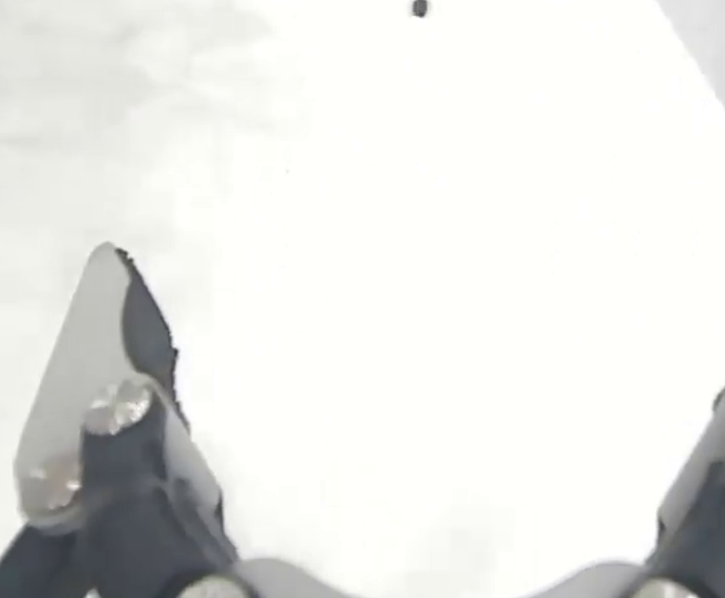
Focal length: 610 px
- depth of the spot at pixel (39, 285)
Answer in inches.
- About 11.3 in.
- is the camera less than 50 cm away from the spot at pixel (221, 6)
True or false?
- True
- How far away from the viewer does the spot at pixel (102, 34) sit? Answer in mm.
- Somewhere near 331 mm.
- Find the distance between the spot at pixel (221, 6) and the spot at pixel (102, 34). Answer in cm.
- It's about 6.5 cm.
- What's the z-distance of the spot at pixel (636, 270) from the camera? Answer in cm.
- 36.1 cm, roughly.
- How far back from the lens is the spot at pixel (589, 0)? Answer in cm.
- Approximately 43.0 cm.
